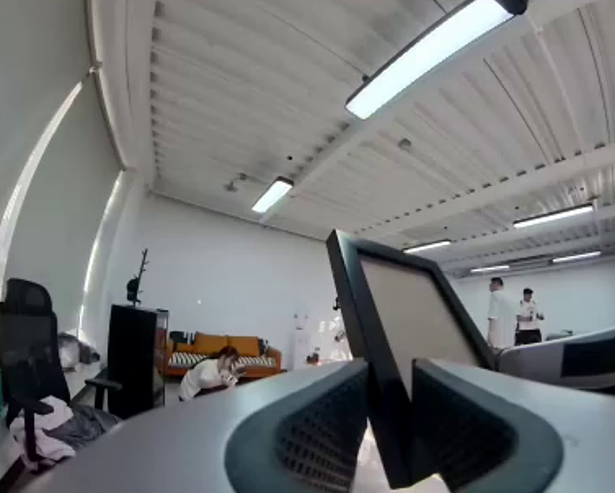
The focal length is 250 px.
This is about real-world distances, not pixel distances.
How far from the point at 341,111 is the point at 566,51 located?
192.1 centimetres

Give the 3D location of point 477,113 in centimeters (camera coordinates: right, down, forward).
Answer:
(142.7, -121.5, 165.7)

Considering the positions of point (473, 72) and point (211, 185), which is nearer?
point (473, 72)

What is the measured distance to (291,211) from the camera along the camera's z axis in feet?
15.17

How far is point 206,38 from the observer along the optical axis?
5.198 ft

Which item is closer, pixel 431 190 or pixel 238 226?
pixel 431 190

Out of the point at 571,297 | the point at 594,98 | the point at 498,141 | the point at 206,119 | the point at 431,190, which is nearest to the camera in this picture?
the point at 594,98

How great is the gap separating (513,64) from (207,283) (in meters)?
4.96

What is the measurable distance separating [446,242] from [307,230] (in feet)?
9.21

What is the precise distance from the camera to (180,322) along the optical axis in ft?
13.47

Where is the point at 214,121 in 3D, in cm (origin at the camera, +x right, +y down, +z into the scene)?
(-105.8, -130.9, 257.2)

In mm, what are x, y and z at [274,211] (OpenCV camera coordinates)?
(-569, -597, 4367)

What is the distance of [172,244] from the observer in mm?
4278

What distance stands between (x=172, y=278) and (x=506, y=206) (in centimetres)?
563.4

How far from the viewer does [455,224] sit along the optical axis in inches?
158.96

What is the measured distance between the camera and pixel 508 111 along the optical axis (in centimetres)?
150.1

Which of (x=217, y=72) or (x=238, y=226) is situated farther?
(x=238, y=226)

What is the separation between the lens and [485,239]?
4207mm

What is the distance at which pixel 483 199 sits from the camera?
2.75 m

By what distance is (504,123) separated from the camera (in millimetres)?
1637

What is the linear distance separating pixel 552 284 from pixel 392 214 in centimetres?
471.4

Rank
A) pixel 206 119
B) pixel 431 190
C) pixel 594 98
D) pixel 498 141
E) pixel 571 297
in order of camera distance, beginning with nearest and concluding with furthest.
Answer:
pixel 594 98
pixel 498 141
pixel 206 119
pixel 431 190
pixel 571 297

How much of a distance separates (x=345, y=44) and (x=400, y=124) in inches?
37.13
